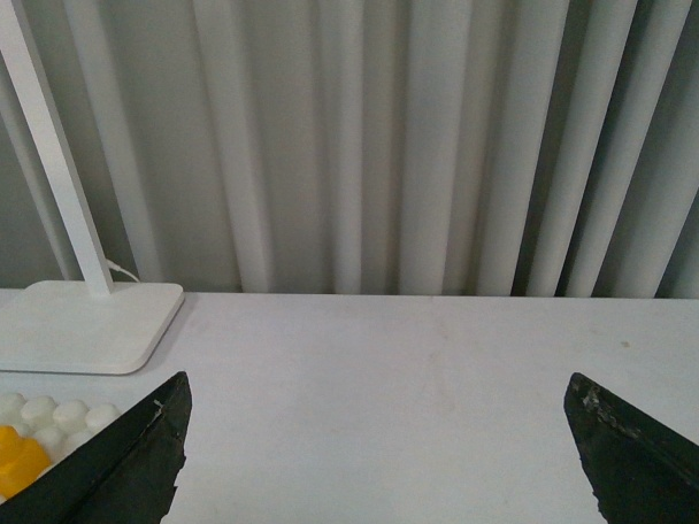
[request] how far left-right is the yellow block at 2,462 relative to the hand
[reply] 0.241 m left.
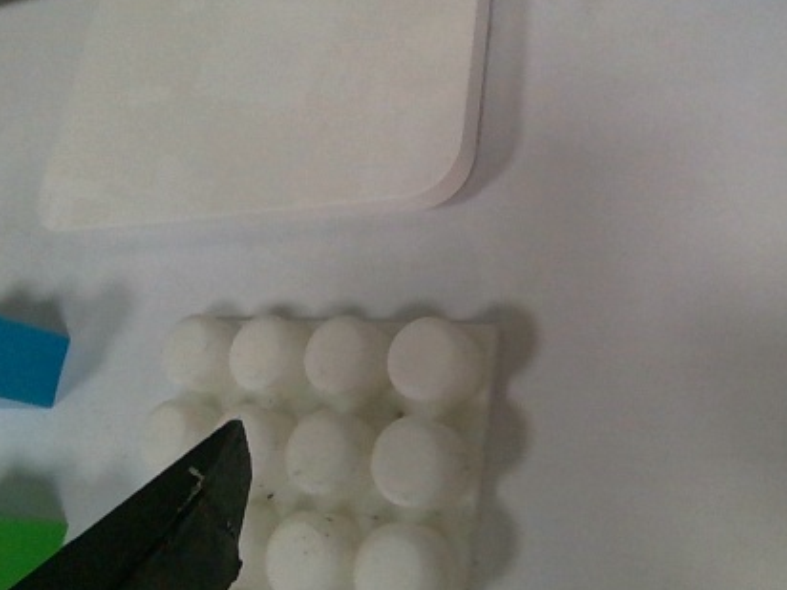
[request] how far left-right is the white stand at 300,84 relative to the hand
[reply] 0.082 m left.
